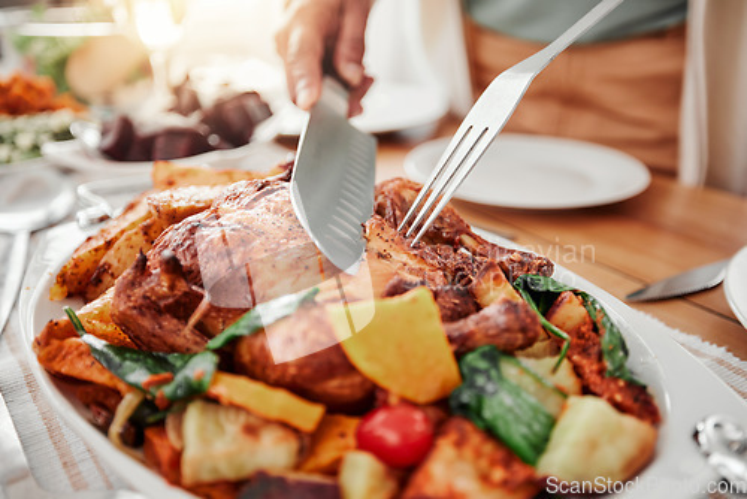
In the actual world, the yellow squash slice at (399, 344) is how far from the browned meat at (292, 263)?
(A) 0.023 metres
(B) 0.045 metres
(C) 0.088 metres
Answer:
(C)
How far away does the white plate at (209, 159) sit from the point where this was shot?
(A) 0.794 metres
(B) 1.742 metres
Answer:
(A)
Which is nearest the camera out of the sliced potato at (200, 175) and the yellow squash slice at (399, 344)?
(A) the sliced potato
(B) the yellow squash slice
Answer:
(B)
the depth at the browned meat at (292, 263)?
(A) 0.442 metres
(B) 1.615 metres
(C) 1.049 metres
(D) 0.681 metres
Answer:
(A)
